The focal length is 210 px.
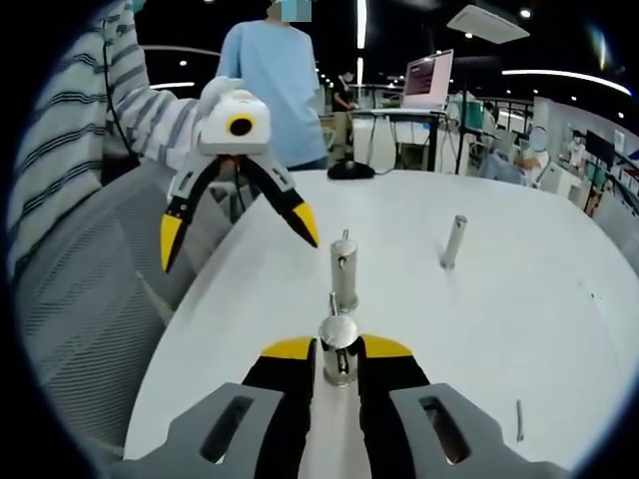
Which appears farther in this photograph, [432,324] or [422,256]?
[422,256]

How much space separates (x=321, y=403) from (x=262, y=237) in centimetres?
23.0

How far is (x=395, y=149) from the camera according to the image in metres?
1.69

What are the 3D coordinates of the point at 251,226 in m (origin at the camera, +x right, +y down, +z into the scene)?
(-0.125, -0.027, 0.317)

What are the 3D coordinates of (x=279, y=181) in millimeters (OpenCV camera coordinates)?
(-57, -69, 223)

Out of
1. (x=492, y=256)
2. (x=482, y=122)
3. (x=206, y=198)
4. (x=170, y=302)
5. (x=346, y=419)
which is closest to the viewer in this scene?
(x=346, y=419)

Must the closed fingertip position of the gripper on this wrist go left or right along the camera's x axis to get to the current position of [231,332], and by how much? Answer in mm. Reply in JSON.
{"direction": "left", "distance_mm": 93}

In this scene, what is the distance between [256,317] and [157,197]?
8.38 inches

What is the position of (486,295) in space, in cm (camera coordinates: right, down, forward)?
(16.7, 5.6, 17.5)

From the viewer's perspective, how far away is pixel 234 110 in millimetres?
150

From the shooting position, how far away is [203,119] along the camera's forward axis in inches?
6.46

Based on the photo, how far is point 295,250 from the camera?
0.26m

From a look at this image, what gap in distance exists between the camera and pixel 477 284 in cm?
19.0

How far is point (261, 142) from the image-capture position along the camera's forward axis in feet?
0.64

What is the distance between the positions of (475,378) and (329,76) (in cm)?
573.0

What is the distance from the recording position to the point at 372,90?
4.20 meters

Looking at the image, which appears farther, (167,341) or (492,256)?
(492,256)

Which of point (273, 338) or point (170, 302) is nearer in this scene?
point (273, 338)

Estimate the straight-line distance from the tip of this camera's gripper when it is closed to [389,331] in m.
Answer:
0.06

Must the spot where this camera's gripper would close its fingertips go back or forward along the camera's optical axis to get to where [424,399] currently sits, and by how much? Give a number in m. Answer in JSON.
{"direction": "back", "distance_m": 0.078}

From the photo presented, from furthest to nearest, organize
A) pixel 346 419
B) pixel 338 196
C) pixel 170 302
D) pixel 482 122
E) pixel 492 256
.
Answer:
1. pixel 482 122
2. pixel 338 196
3. pixel 492 256
4. pixel 170 302
5. pixel 346 419

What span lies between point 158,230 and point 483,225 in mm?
489

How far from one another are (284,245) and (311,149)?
0.56 m

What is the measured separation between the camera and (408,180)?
46.0 centimetres

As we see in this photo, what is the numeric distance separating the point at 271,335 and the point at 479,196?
0.49 meters

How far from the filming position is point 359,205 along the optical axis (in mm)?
356

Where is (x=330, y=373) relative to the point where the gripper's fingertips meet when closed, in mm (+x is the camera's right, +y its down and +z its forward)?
(-4, 24, -6)
